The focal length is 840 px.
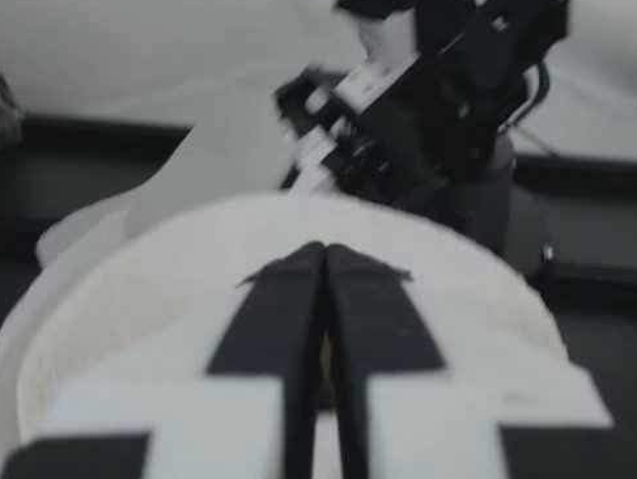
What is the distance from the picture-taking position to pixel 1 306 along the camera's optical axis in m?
0.540

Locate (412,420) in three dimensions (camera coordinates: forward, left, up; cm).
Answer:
(6.4, -0.7, -1.4)

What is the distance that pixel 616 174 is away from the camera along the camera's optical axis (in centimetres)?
65.9

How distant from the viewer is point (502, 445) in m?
0.061

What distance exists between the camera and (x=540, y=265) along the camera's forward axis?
0.561m

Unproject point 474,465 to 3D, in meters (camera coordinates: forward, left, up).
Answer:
(0.059, -0.011, -0.016)

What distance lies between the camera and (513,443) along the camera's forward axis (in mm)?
61

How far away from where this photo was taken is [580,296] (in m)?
0.557

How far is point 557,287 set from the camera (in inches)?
22.04

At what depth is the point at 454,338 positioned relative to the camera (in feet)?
0.262

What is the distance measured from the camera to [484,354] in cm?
7.6
